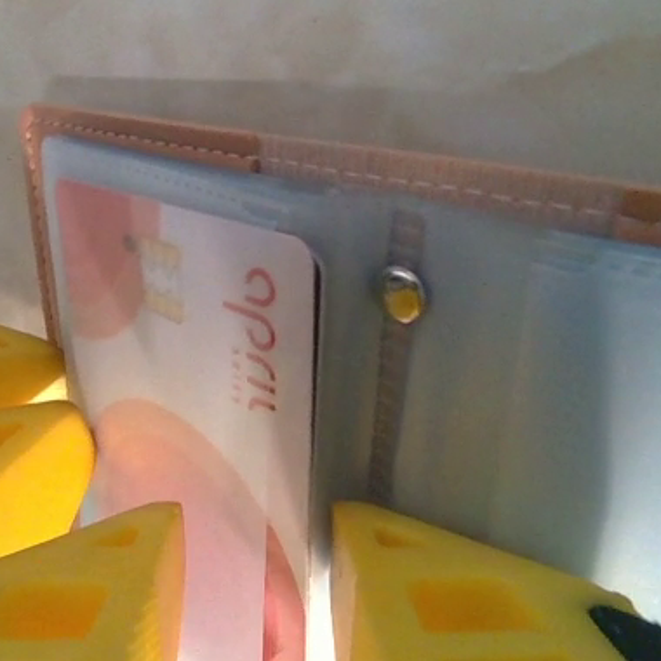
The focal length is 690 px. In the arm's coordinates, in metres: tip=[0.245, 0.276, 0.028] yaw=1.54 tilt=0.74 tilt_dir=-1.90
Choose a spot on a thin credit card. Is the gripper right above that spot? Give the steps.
Thin credit card: pixel (190, 307)
Spot straight below the gripper: (272, 525)
Offset right in the picture ≈ -0.014 m
Offset up in the picture ≈ 0.030 m
Picture right, in the arm's axes = (cos(yaw), sin(yaw)) = (cos(1.54), sin(1.54)) = (0.031, 1.000)
Picture up, in the arm's axes = (-sin(yaw), cos(yaw)) = (-1.000, 0.031)
Move = offset right × picture right + offset up × picture up = -0.014 × (0.031, 1.000) + 0.030 × (-1.000, 0.031) = (-0.030, -0.013) m
New position = tip + move = (0.245, 0.276) + (-0.030, -0.013) = (0.215, 0.263) m
Length of the move = √((-0.030)² + (-0.013)²) = 0.033 m
Lined up (within 0.02 m)? 0.033 ≥ 0.02, so no
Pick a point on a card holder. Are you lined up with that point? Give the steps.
Card holder: pixel (588, 406)
Spot straight below the gripper: (272, 525)
Offset right in the picture ≈ 0.036 m
Offset up in the picture ≈ 0.026 m
Picture right, in the arm's axes = (cos(yaw), sin(yaw)) = (cos(1.54), sin(1.54)) = (0.031, 1.000)
Picture up, in the arm's axes = (-sin(yaw), cos(yaw)) = (-1.000, 0.031)
Move = offset right × picture right + offset up × picture up = 0.036 × (0.031, 1.000) + 0.026 × (-1.000, 0.031) = (-0.025, 0.037) m
New position = tip + move = (0.245, 0.276) + (-0.025, 0.037) = (0.220, 0.313) m
Length of the move = √((-0.025)² + 0.037²) = 0.045 m
Lined up (within 0.02 m)? 0.045 ≥ 0.02, so no
